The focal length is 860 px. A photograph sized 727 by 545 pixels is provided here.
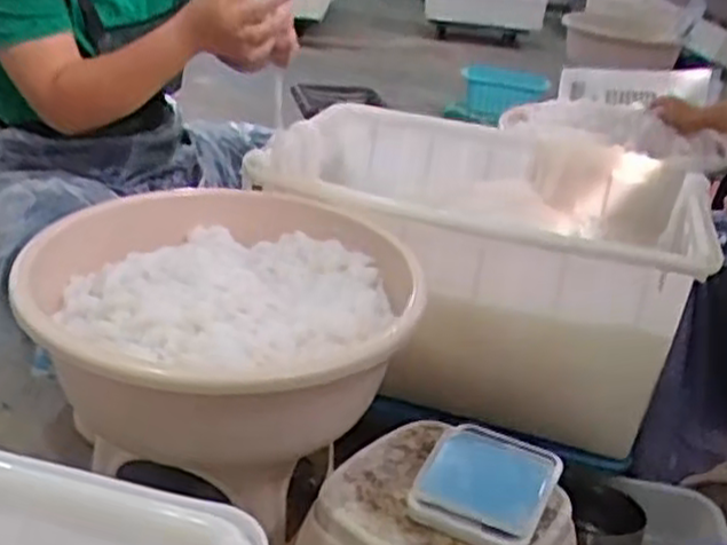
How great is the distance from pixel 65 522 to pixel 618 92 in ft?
5.28

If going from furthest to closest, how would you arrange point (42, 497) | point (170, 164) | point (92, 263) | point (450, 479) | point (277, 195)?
1. point (170, 164)
2. point (277, 195)
3. point (92, 263)
4. point (450, 479)
5. point (42, 497)

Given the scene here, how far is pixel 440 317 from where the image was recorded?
112.7cm

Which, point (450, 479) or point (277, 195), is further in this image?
point (277, 195)

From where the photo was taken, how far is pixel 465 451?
92.2cm

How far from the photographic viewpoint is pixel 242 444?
92.3cm

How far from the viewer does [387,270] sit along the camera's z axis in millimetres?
1106

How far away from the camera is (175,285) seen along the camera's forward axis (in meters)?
0.97

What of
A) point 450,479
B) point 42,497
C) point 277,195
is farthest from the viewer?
point 277,195

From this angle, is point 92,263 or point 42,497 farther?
point 92,263

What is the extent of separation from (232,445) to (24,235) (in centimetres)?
39.7

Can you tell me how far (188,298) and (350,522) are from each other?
0.967 ft

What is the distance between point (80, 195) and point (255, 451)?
0.46 meters

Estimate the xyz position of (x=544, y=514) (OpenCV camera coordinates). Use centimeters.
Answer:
(19.0, 25.4, 89.6)

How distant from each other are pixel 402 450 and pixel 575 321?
318mm

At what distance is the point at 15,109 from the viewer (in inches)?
48.60

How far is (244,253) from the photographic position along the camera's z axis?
1139 millimetres

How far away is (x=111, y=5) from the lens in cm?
121.1

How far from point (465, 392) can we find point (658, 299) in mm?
296

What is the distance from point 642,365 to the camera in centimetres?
120.3

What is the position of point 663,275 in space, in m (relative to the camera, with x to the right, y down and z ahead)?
(0.388, 0.004, 1.099)

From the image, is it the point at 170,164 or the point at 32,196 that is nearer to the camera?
the point at 32,196

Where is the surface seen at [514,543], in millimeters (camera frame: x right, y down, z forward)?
(150, 269, 849)
